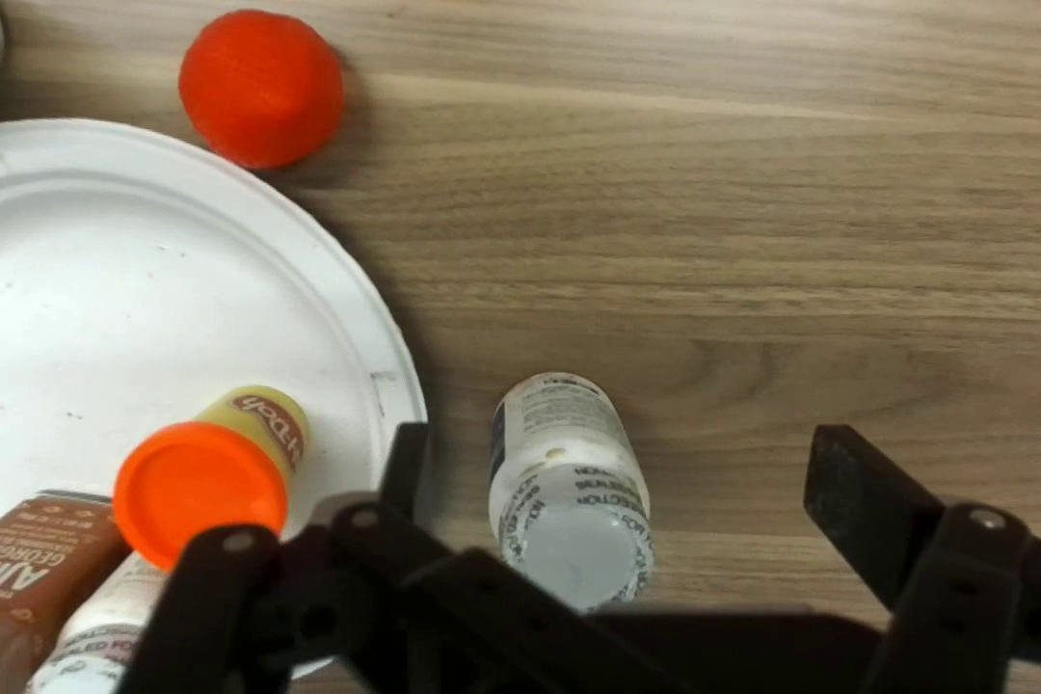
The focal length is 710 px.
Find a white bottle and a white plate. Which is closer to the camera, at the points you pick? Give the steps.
White bottle: at (566, 428), depth ≈ 20.3 cm
White plate: at (111, 289), depth ≈ 24.8 cm
Depths: 20.3 < 24.8
Answer: white bottle
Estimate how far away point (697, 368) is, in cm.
25.4
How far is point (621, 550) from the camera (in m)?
0.180
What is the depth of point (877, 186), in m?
0.233
